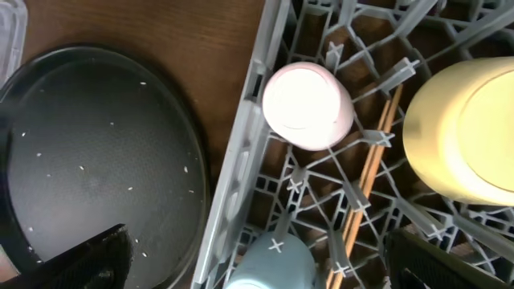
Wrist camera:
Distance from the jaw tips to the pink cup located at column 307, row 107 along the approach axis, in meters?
0.109 meters

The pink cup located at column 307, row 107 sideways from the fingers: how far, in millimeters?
37 millimeters right

